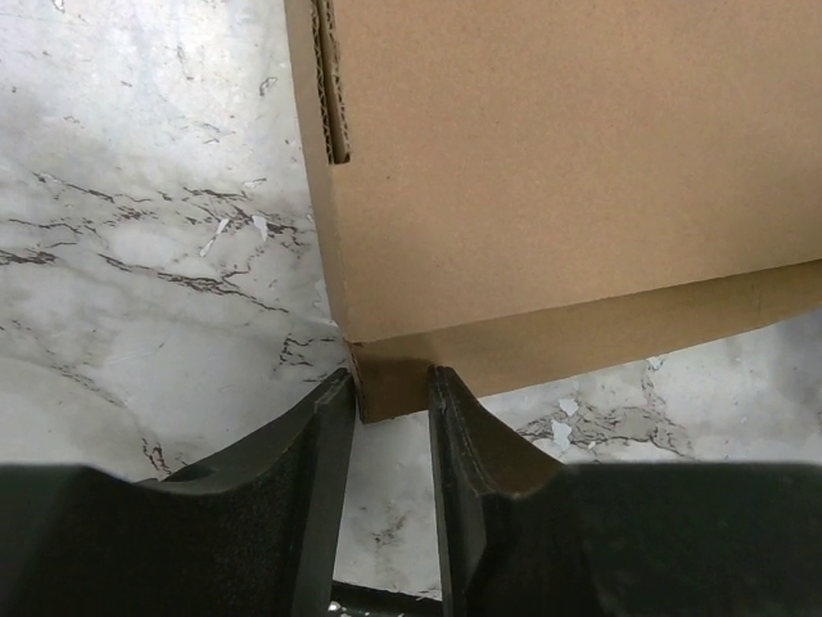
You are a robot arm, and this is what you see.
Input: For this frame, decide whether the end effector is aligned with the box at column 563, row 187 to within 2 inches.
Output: No
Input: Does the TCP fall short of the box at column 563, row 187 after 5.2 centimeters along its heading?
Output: No
